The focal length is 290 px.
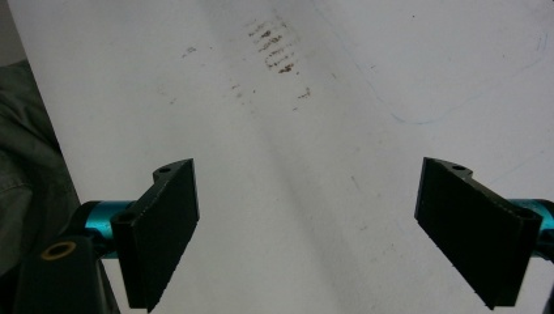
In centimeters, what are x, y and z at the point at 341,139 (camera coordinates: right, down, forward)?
(6.1, -1.6, 26.7)

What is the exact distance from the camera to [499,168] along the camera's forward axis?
0.829 feet

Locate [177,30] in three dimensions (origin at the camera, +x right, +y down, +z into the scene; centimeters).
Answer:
(-10.7, -13.5, 30.4)

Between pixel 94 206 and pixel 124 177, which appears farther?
pixel 124 177

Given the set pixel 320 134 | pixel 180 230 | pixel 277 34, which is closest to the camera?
pixel 180 230

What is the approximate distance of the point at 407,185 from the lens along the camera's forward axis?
0.254m

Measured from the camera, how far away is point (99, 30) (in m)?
0.312

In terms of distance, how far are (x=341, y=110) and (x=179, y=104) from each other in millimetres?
161

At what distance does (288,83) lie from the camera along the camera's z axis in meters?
0.282

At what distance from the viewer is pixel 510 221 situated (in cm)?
6.4

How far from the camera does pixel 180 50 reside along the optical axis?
0.980ft

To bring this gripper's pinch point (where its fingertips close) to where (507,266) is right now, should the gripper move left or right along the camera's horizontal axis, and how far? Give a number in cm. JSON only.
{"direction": "right", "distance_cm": 4.4}

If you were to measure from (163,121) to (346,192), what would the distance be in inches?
7.51

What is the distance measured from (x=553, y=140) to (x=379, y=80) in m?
0.162

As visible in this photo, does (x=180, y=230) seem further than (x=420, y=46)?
No

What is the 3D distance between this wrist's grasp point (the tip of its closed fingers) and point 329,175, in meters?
0.154

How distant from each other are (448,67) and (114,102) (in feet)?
1.108

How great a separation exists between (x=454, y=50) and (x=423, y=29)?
36 millimetres

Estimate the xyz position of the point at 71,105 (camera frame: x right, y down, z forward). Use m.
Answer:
(-0.215, -0.054, 0.296)

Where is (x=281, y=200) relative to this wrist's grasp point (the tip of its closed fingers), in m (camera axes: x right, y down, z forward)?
(-0.004, 0.034, 0.146)

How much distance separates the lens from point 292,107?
0.276 m

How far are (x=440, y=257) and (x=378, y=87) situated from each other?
0.162 m

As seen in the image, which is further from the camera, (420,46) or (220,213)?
(420,46)

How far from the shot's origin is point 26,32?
32.0 cm

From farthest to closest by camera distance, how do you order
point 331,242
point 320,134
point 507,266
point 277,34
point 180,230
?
point 277,34
point 320,134
point 331,242
point 180,230
point 507,266

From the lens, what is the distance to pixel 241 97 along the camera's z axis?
0.282m

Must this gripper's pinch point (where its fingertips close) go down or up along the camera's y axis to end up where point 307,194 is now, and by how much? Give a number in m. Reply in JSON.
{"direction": "down", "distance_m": 0.028}
